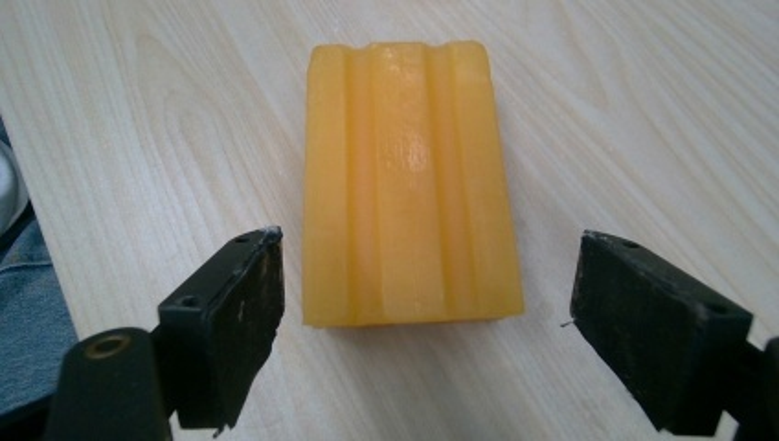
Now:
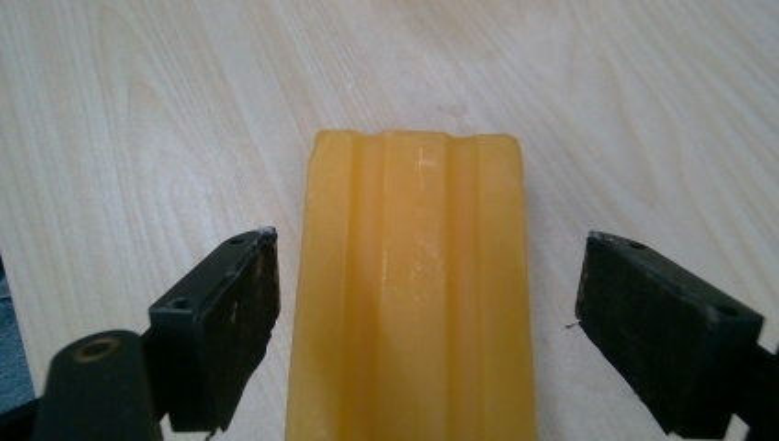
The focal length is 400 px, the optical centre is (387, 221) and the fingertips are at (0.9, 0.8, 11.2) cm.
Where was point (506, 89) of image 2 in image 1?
[472, 24]
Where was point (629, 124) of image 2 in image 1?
[578, 46]
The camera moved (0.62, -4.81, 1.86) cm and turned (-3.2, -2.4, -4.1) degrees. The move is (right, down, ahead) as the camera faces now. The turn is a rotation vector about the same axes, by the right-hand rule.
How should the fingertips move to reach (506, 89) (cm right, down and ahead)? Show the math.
Same point in image 1: (472, 24)
Lens distortion: small
Without the rotation = (472, 24) rotated by (3.2, 2.4, 4.1) degrees = (508, 1)
Shift in y = 1 - 89 = -88 px
Pixels from centre = 1 - 221 = -220 px
Depth = (focal length × move down - pixels from centre × move ahead) / shift = (400 × (-4.81) - (-220) × 1.86) / (-88) = (-1924 - (-409.2)) / (-88) = -1514.8 / (-88) = 17.2 cm
Right of the camera = (x - centre x) × depth / focal length = (506 - 387) × 17.2 / 400 = 5.1 cm
Down from the camera = (y - centre y) × depth / focal length = (89 - 221) × 17.2 / 400 = -5.7 cm
From the fingertips = (right, down, depth) - fingertips = (5.1, -5.7, 17.2) - (0.9, 0.8, 11.2) = (4.2, -6.5, 6.0) cm
Between the fingers? no
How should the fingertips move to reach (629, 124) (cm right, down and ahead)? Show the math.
Same point in image 1: (578, 46)
Lens distortion: small
Without the rotation = (578, 46) rotated by (3.2, 2.4, 4.1) degrees = (618, 30)
Shift in y = 30 - 124 = -94 px
Pixels from centre = 30 - 221 = -191 px
Depth = (focal length × move down - pixels from centre × move ahead) / shift = (400 × (-4.81) - (-191) × 1.86) / (-94) = (-1924 - (-355.26)) / (-94) = -1568.74 / (-94) = 16.7 cm
Right of the camera = (x - centre x) × depth / focal length = (629 - 387) × 16.7 / 400 = 10.1 cm
Down from the camera = (y - centre y) × depth / focal length = (124 - 221) × 16.7 / 400 = -4.0 cm
From the fingertips = (right, down, depth) - fingertips = (10.1, -4.0, 16.7) - (0.9, 0.8, 11.2) = (9.2, -4.8, 5.5) cm
Between the fingers? no
